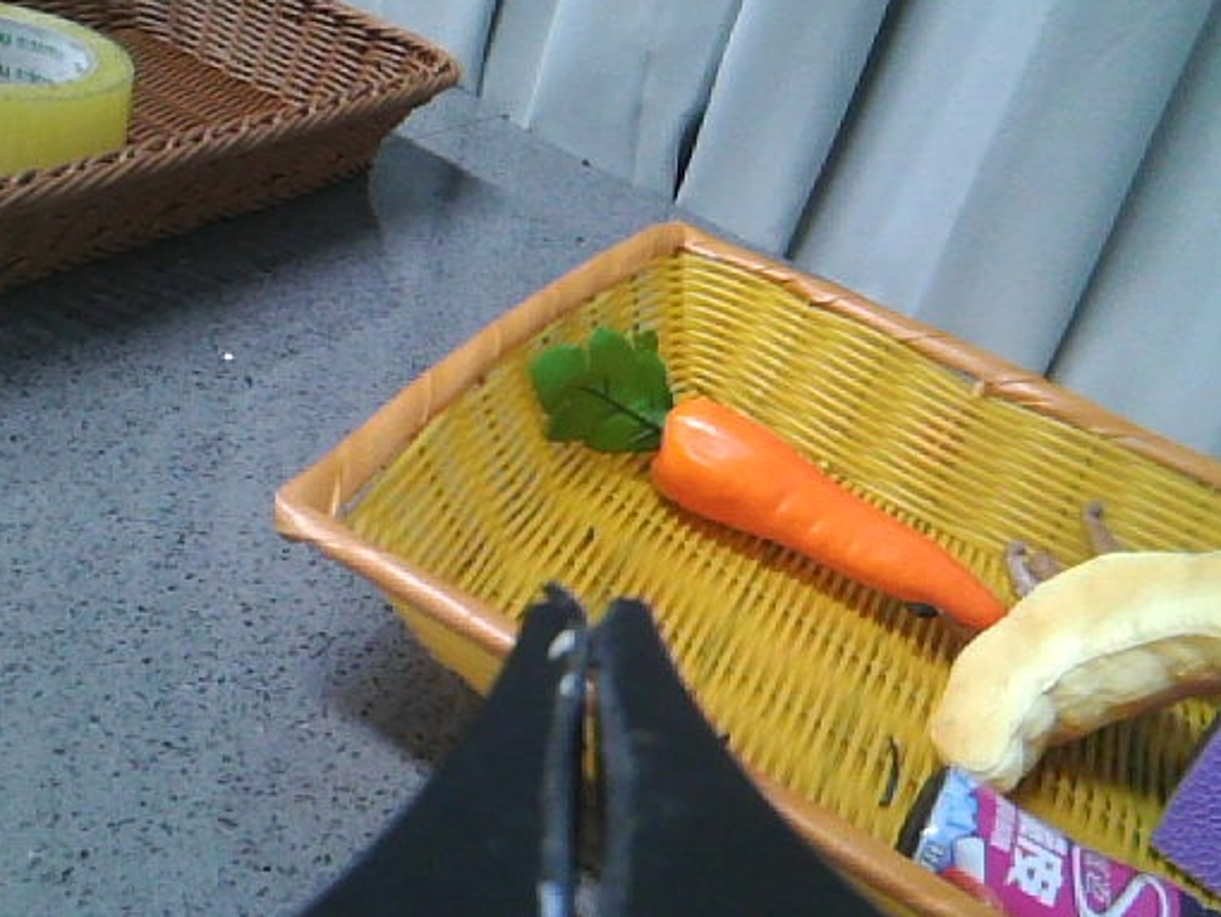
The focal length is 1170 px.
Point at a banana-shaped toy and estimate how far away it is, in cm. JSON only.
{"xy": [1121, 652], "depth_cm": 35.8}
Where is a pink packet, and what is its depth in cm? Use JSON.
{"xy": [1037, 867], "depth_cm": 28.5}
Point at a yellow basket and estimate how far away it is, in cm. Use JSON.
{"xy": [532, 326], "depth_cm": 41.2}
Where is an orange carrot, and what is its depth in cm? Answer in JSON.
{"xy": [810, 506], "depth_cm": 41.5}
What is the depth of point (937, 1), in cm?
63.8
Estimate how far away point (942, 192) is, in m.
0.653
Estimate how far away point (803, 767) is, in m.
0.352
